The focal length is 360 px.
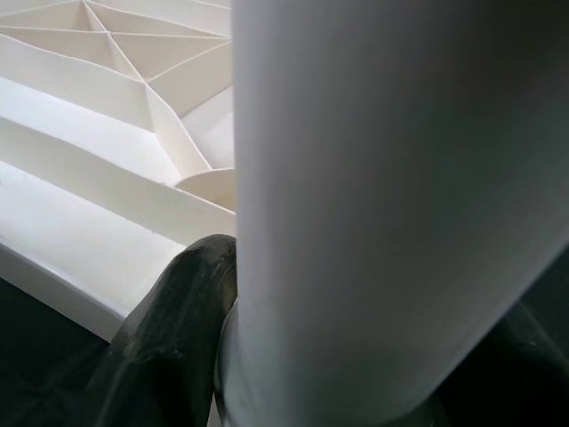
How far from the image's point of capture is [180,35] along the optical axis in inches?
10.35

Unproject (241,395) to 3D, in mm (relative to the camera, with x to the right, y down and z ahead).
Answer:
(-8, 33, 64)

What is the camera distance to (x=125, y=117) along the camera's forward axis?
0.199m

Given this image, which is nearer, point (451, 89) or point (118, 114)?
point (451, 89)

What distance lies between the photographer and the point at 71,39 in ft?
0.767

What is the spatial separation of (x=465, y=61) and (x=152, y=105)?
0.178m

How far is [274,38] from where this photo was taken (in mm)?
41

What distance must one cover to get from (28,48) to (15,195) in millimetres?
115

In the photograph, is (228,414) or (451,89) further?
(228,414)

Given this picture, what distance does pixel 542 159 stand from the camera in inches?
1.90

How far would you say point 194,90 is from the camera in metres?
0.211

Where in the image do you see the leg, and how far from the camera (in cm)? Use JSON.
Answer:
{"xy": [382, 195], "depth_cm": 4.7}

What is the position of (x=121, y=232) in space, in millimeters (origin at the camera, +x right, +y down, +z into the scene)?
(-66, 9, 142)

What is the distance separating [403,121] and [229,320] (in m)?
0.049

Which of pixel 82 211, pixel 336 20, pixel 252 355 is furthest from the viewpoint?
pixel 82 211

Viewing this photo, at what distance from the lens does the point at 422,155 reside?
44 millimetres

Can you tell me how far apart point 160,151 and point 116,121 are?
41 mm

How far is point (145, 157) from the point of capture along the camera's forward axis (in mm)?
179
